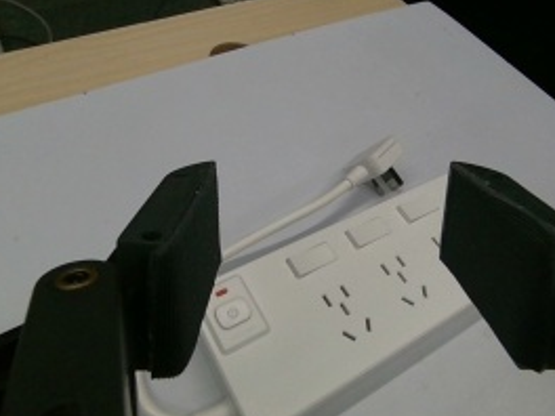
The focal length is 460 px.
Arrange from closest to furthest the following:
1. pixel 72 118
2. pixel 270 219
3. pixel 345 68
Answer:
1. pixel 270 219
2. pixel 72 118
3. pixel 345 68

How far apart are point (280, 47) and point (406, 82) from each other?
124 mm

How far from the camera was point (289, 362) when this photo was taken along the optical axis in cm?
24.2

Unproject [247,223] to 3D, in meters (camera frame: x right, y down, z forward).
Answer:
(-0.020, 0.011, 0.317)

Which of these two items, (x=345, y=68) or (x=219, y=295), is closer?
(x=219, y=295)

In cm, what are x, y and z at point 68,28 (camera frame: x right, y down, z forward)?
(-64.4, -55.6, 141.9)

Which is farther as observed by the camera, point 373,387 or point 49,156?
point 49,156

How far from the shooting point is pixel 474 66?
45.6 cm

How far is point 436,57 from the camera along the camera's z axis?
45.4cm

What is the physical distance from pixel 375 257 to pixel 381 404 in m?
0.085

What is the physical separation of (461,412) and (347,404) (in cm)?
6.9

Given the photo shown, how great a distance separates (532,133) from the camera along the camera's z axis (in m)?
0.410

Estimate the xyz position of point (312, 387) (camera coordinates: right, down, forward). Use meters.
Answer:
(0.018, 0.092, 0.237)

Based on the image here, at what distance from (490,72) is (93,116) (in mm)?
381

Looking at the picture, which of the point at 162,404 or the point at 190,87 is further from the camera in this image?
the point at 190,87

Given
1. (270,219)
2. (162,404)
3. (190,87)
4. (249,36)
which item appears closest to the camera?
(162,404)

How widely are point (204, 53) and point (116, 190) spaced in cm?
18.8

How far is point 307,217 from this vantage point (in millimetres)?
324

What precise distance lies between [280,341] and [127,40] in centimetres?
33.3

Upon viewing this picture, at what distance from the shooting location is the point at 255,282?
26.4 centimetres

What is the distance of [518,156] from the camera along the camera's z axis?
39.1 centimetres

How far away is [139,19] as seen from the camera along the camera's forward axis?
1487 millimetres

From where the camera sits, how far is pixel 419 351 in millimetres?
273
